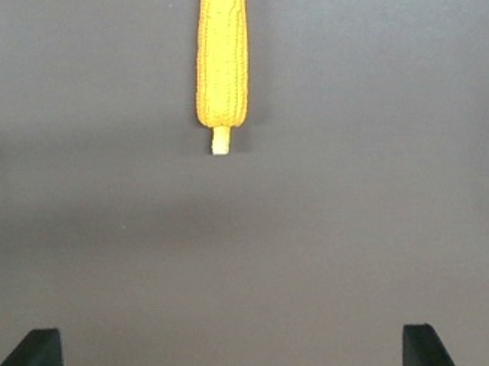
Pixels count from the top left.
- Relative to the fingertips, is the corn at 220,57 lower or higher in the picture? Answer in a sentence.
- In the picture, the corn at 220,57 appears higher than the fingertips.
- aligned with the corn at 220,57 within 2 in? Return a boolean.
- false
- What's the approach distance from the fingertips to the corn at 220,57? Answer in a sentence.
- The forward offset of the corn at 220,57 from the gripper's fingertips along the approach axis is 0.404 m.
